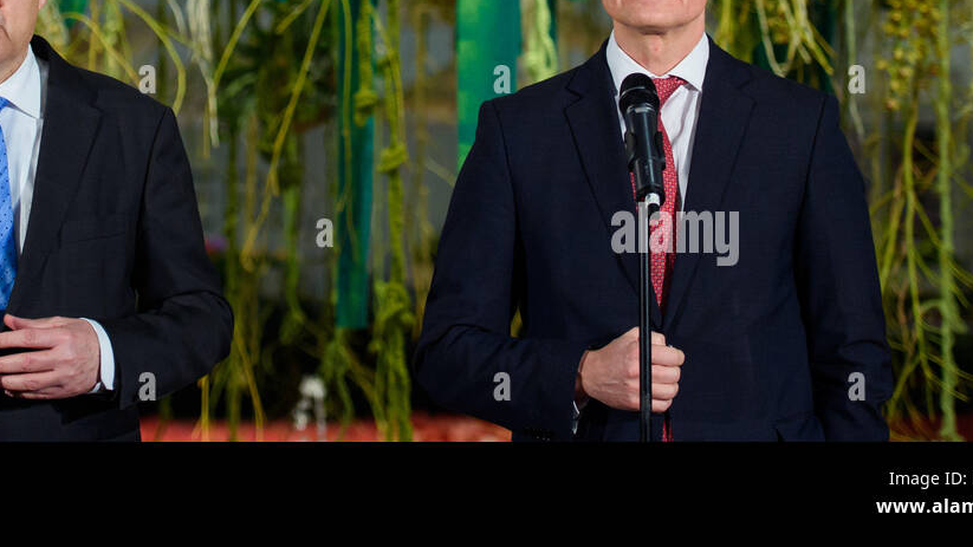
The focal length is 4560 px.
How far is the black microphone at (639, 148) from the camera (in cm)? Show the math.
Opposite edges: (636, 72), (648, 202)
Real size parallel to the image plane ≈ 13.3 cm
Size in the image = √((648 − 636)² + (202 − 72)²) = 131 px
Depth = focal length × real size ÷ size in the image = 4560 × 13.3 ÷ 131 = 463.0 cm
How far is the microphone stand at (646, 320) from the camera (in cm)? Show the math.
Opposite edges: (646, 202), (646, 441)
Real size parallel to the image plane ≈ 24.4 cm
Size in the image = 441 − 202 = 239 px
Depth = focal length × real size ÷ size in the image = 4560 × 24.4 ÷ 239 = 465.5 cm
